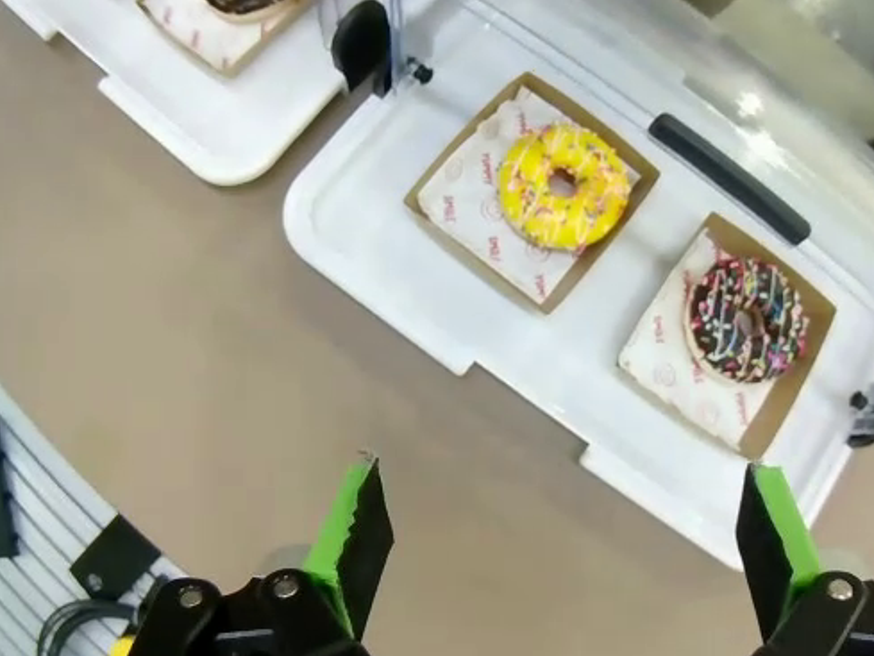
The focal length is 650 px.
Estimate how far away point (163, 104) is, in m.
0.446
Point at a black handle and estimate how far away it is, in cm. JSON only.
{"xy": [669, 133], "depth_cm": 29.2}
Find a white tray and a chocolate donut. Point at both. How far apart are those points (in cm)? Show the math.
White tray: at (351, 227), depth ~ 44.8 cm
Chocolate donut: at (744, 329), depth ~ 45.3 cm
Offset in the image plane ~ 29.2 cm
Depth offset = 45.3 - 44.8 = 0.5 cm
Total distance = sqrt(offset in the image plane**2 + depth offset**2) = sqrt(29.2**2 + 0.5**2) = 29.2 cm
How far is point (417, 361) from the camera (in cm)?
45.0
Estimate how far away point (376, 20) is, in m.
0.407
